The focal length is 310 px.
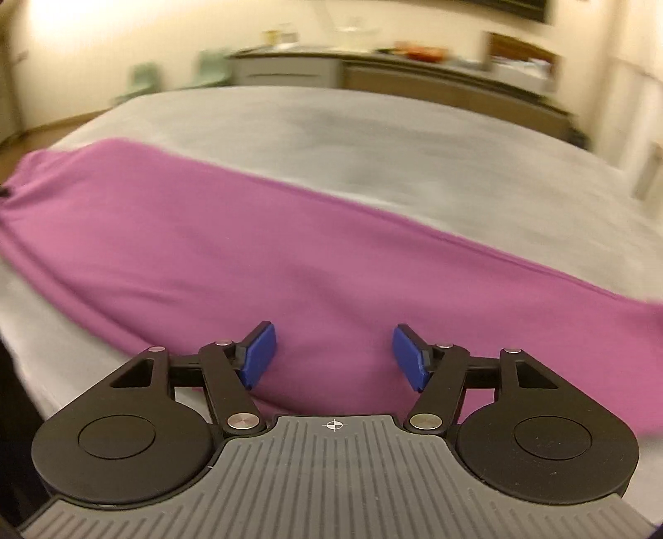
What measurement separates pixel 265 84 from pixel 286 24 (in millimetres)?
483

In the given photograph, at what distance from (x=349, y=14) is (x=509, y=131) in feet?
4.560

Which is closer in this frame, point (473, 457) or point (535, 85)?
point (473, 457)

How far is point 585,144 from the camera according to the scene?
4.334ft

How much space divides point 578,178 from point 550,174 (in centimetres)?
10.1

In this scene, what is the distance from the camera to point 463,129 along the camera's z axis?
51.7 cm

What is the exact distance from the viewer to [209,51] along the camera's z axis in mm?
1542

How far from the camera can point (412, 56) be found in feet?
3.957

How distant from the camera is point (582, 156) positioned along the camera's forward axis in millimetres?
550

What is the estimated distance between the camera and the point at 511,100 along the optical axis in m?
1.123

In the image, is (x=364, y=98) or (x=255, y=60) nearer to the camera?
(x=364, y=98)

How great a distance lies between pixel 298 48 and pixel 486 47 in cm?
104.2

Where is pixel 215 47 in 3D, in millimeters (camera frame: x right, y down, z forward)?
(-801, -1515, 1539)

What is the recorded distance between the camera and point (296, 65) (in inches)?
50.92

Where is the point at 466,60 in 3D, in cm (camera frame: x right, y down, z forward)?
(70.0, -115.8, 127.0)

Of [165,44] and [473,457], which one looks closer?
[473,457]

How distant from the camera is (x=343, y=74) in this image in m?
1.278

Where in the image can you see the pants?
[249,249]

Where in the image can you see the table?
(372, 141)
